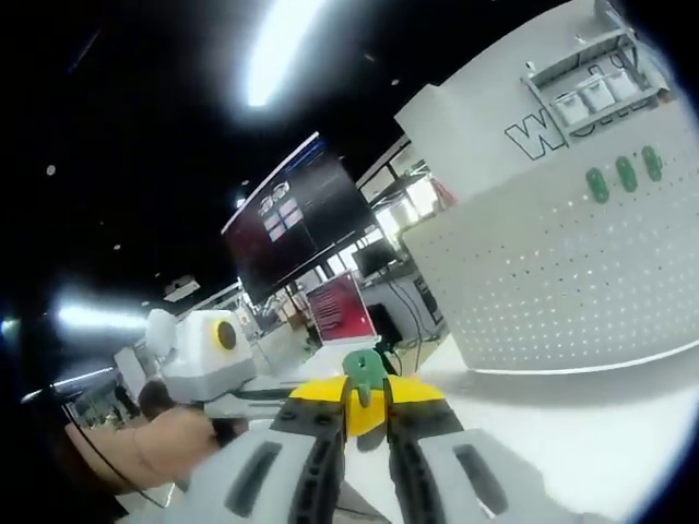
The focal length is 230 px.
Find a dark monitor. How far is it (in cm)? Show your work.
Position in the image: (377, 255)
Edges: (358, 266), (393, 247)
Size in the image = sqrt((393 - 358)^2 + (266 - 247)^2) = 40 px
True size ≈ 55.5 cm
Depth = focal length * true size / size in the image = 230 * 55.5 / 40 = 319.1 cm
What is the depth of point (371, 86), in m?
2.00
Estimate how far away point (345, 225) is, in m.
0.65
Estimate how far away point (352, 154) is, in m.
3.45
